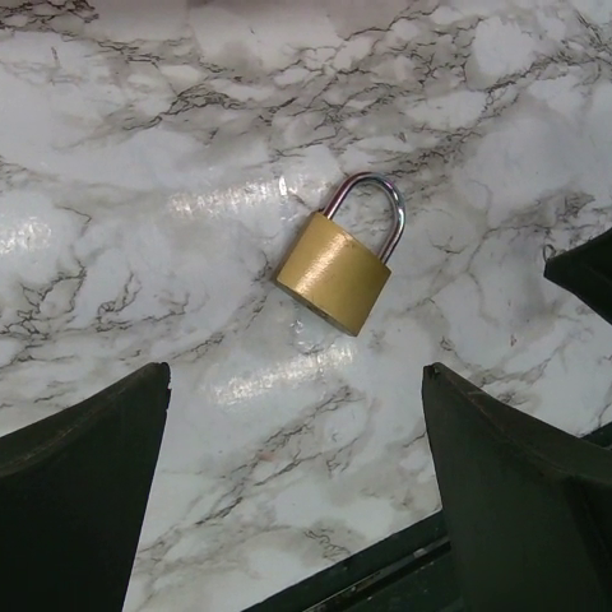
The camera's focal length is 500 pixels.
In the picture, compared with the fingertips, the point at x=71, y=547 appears lower.
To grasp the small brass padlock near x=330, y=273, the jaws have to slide right.
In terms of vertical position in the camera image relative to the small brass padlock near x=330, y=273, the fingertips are further down.
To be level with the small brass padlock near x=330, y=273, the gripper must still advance 13.1 cm.
